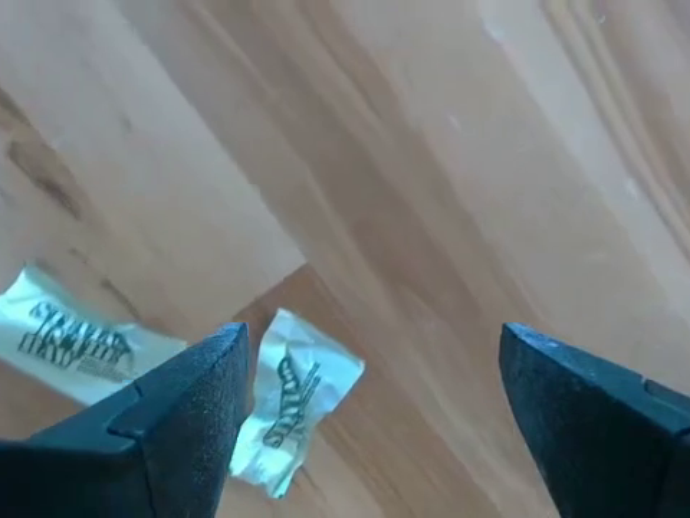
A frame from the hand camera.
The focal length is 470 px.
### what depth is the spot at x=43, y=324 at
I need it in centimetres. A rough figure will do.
The camera is 14 cm from the spot at x=43, y=324.

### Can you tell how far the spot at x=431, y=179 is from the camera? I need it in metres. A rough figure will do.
Close to 0.15 m.

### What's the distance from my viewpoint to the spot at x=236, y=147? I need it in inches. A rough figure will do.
It's about 6 in away.

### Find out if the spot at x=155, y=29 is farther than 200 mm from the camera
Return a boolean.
False

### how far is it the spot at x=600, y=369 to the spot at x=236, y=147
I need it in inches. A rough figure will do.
Somewhere around 5 in.

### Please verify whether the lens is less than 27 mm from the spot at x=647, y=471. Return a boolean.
False

